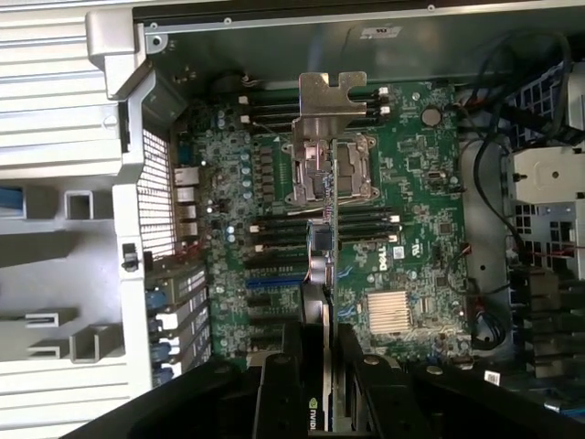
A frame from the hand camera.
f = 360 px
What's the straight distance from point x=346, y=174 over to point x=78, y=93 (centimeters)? Roughly 31.9 centimeters.
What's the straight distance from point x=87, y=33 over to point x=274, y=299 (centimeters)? Roughly 28.6 centimeters.
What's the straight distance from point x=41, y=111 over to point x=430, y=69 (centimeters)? Roughly 43.2 centimeters.
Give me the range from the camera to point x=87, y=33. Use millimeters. 244 millimeters, roughly.
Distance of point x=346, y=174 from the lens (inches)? Somewhere near 15.3 inches.
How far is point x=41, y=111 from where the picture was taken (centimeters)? Point x=41, y=111 sits about 41.0 centimeters away.
